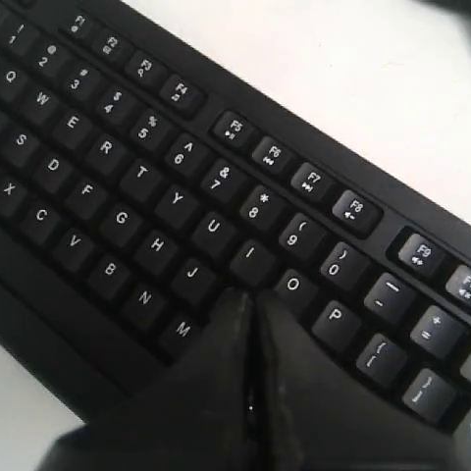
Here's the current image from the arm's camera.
the depth at the keyboard at pixel column 81, row 177, in mm? Roughly is fine. 201
What two moves in the plane at right angles to the fingers would put the TCP in line with the keyboard at pixel column 81, row 177, in mm? Roughly is fine. left by 69 / up by 18
